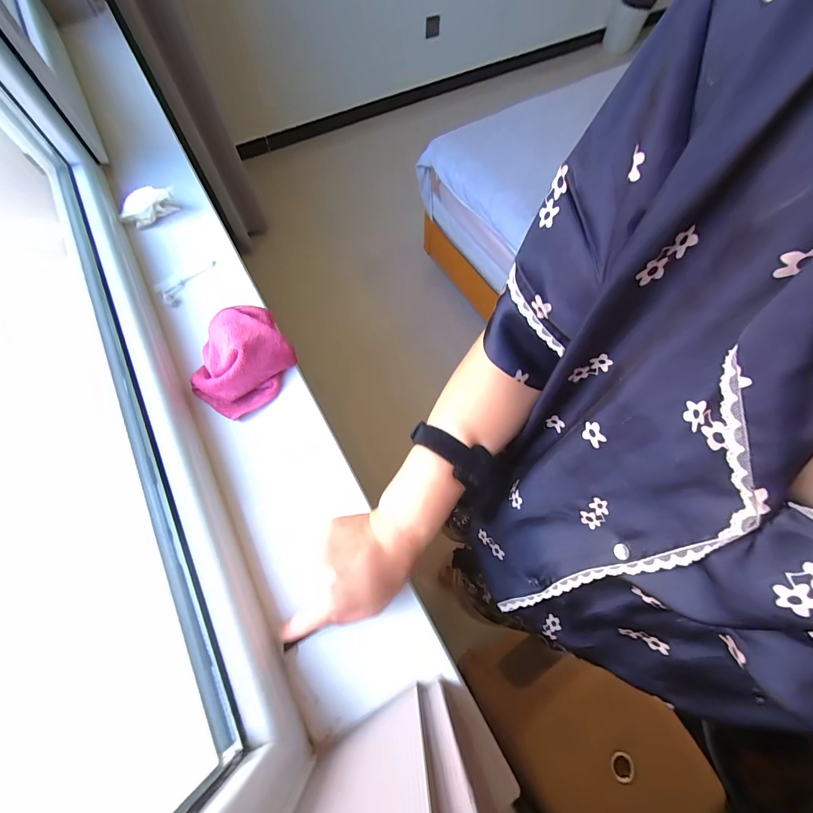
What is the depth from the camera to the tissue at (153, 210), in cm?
51.1
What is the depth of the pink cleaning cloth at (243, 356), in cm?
40.2
